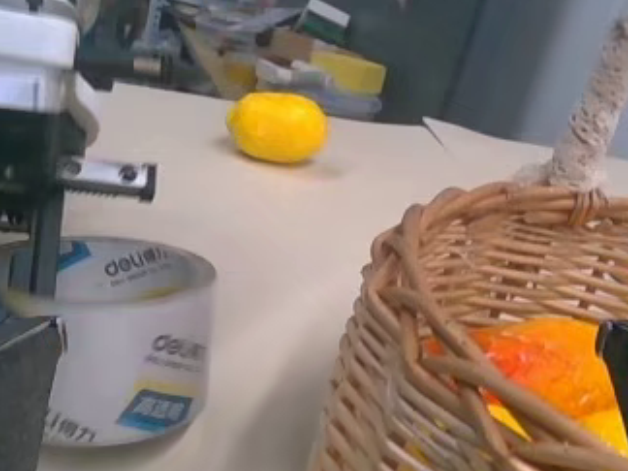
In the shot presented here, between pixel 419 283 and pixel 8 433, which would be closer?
pixel 8 433

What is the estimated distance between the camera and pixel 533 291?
12.12 inches

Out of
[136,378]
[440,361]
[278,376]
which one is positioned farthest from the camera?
[278,376]

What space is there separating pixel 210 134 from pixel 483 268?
396mm

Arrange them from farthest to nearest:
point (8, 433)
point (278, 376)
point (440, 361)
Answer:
point (278, 376) → point (440, 361) → point (8, 433)

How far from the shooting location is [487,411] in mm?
161

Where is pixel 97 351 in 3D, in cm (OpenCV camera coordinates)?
(-6.6, 3.6, 23.0)

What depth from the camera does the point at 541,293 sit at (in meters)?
0.309

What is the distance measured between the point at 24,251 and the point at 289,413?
0.401 feet

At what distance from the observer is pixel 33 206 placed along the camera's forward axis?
26.0cm

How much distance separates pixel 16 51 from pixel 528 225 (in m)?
0.190

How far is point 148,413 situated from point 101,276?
71 millimetres

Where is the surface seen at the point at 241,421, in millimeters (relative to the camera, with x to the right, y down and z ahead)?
(-29, 73, 297)

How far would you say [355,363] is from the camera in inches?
8.41

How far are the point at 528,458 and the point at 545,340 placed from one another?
5.30 inches

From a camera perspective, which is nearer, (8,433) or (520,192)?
(8,433)

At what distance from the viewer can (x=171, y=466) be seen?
0.876ft

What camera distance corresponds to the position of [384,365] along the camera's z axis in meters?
0.193

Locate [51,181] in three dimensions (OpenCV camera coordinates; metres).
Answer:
(-0.090, -0.019, 0.260)

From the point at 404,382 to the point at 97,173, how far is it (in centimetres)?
15.1

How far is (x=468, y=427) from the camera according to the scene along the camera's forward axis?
0.547 ft

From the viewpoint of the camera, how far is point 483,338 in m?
0.280

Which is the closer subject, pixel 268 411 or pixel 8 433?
pixel 8 433
